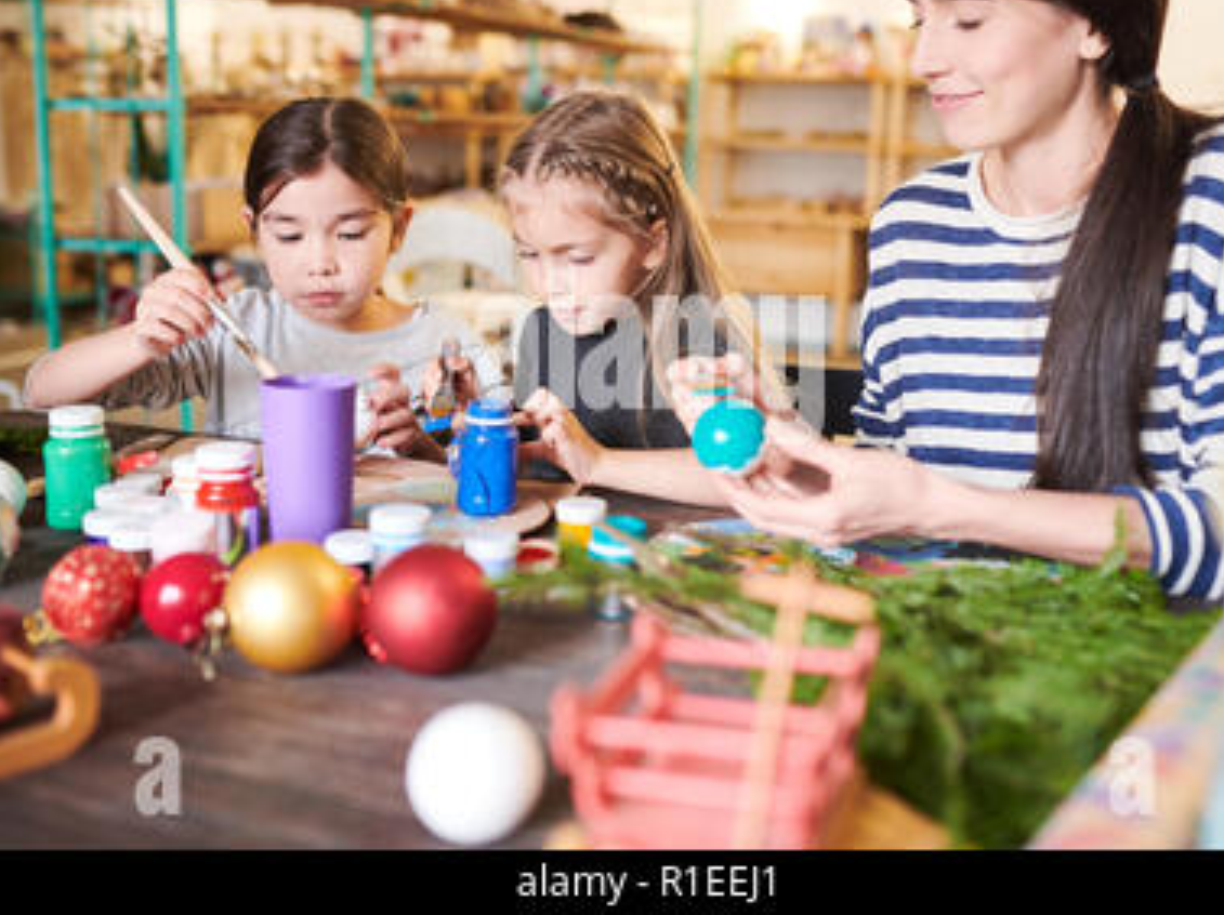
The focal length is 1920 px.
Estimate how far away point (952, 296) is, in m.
1.751
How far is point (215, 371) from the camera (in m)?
2.035
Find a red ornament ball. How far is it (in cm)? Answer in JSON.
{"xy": [430, 611], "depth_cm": 117.7}
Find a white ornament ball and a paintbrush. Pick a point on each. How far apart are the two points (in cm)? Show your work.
White ornament ball: at (475, 773), depth ≈ 103.1 cm
Paintbrush: at (186, 264), depth ≈ 160.6 cm
Offset in the image plane ≈ 42.9 cm
Depth offset = 160.6 − 103.1 = 57.5 cm
Distance = √(offset in the image plane² + depth offset²) = √(42.9² + 57.5²) = 71.7 cm
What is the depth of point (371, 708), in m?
1.162
